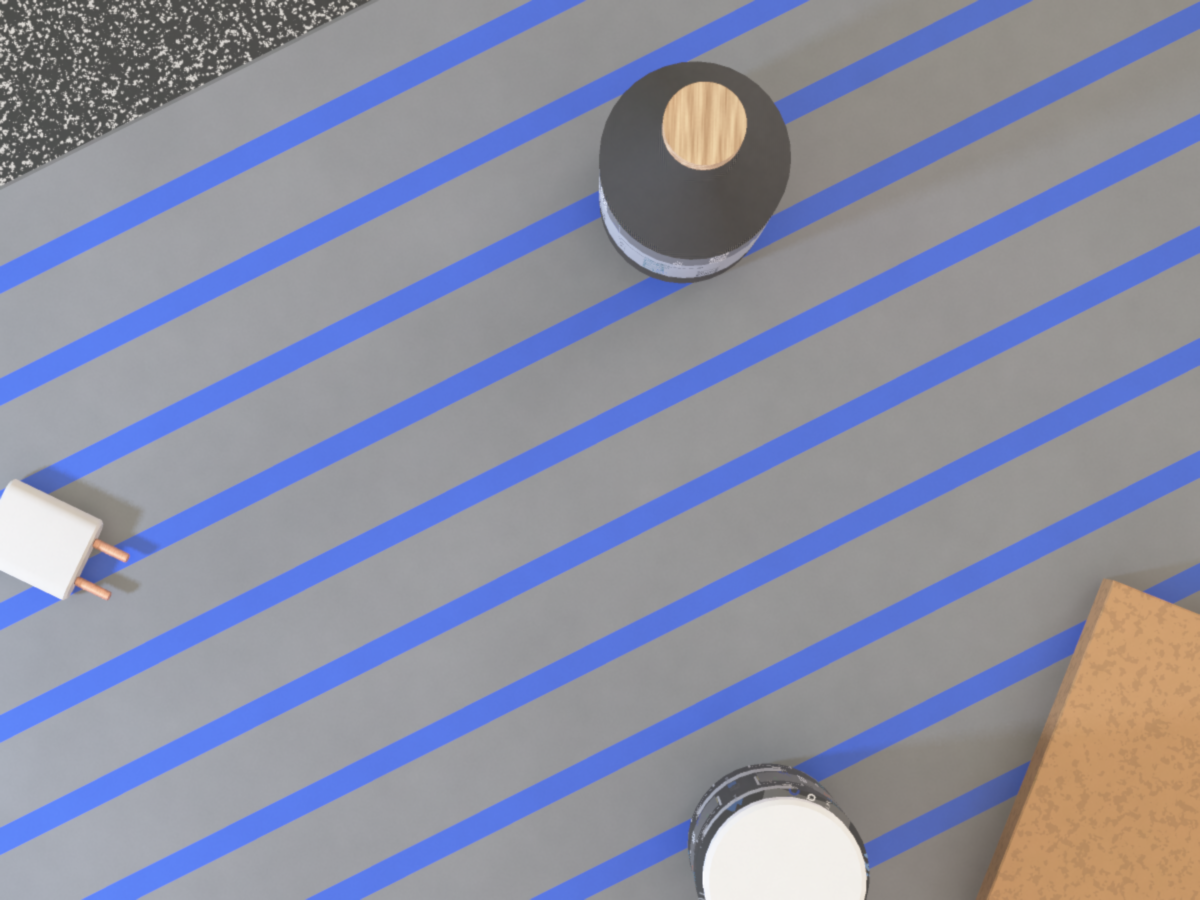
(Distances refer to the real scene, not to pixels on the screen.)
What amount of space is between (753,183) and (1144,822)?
0.372m

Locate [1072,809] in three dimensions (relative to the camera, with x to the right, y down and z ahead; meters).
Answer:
(0.210, 0.160, 1.399)

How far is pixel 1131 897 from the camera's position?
1399mm

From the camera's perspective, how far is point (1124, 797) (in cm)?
139.9

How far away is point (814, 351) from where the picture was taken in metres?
1.432

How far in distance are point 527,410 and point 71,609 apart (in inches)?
8.89

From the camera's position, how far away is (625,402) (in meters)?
1.431

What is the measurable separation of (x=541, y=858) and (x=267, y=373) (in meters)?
0.253

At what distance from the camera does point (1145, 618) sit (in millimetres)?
1400

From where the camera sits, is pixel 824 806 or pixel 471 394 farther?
pixel 471 394

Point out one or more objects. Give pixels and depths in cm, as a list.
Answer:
- charger [49, 541]: 141.7 cm

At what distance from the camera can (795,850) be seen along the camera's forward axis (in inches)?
50.62

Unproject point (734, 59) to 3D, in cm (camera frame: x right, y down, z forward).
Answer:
(6.1, -17.8, 143.3)

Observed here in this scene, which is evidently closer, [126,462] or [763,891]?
[763,891]

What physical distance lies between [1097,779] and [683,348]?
0.268 metres

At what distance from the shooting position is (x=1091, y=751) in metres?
1.400

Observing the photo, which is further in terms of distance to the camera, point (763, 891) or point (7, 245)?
point (7, 245)

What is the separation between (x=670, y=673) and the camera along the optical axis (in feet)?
4.691
